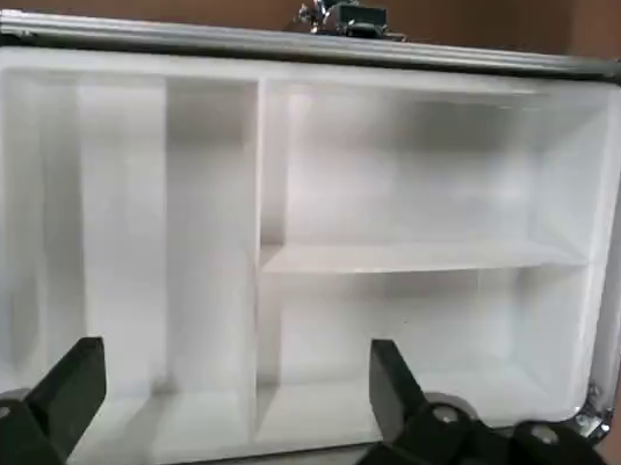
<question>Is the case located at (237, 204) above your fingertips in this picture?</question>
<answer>Yes.</answer>
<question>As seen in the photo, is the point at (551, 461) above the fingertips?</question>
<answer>No.</answer>
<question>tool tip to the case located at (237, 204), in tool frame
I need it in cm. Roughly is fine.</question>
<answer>Getting the fingertips onto the case requires moving 0 cm left, 4 cm up and 4 cm forward.</answer>
